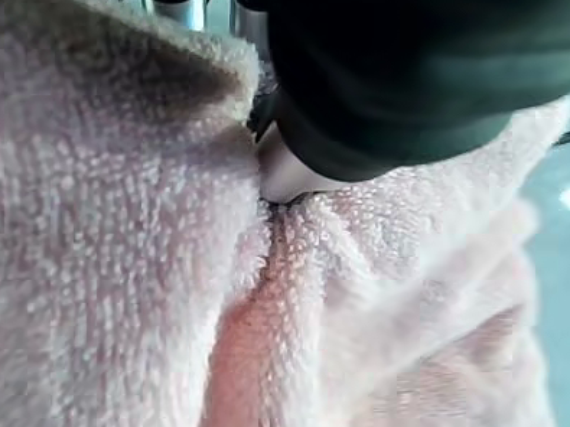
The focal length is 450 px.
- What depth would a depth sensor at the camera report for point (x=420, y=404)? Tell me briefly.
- Depth: 145 millimeters.
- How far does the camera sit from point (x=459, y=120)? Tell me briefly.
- About 69 millimeters.
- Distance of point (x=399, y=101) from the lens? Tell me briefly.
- 66 millimeters or so.
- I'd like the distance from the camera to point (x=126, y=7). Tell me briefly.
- Its depth is about 87 millimeters.
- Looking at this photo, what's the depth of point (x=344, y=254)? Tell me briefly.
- Roughly 98 millimeters from the viewpoint.
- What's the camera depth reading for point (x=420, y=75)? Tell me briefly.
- 61 millimeters from the camera.
